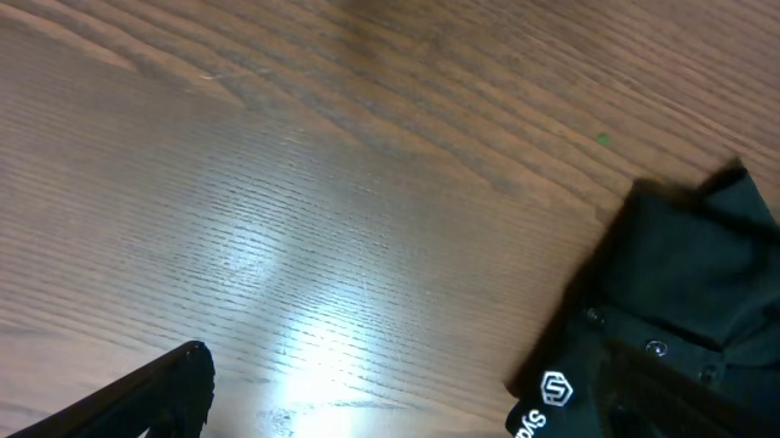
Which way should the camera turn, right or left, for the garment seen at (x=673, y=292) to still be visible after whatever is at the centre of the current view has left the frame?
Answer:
right
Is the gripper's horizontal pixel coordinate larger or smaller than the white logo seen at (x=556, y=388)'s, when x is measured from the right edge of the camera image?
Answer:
larger
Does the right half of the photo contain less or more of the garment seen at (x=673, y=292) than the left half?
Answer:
more
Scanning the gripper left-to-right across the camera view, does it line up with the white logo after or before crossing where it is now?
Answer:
after
